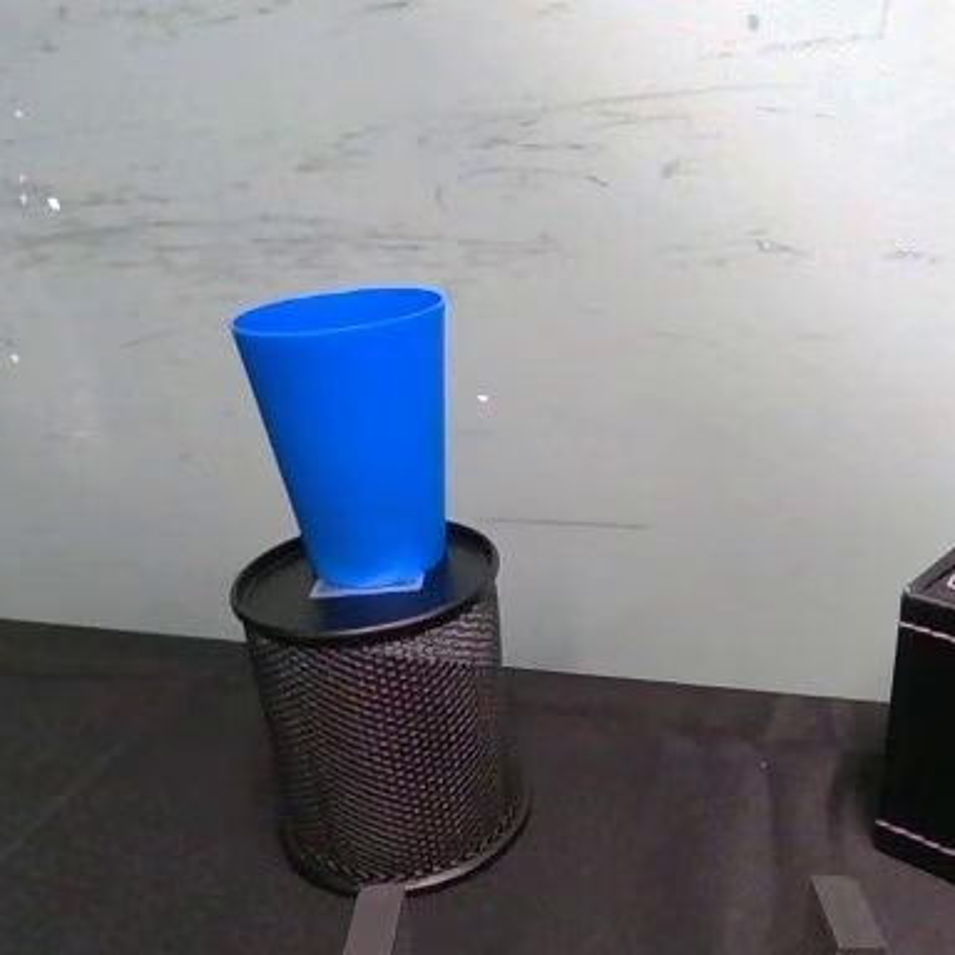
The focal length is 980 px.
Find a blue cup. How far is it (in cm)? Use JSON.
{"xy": [351, 436], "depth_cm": 27.8}
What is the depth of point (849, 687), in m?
0.695
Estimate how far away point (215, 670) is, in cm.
45.9
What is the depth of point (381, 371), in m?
0.271
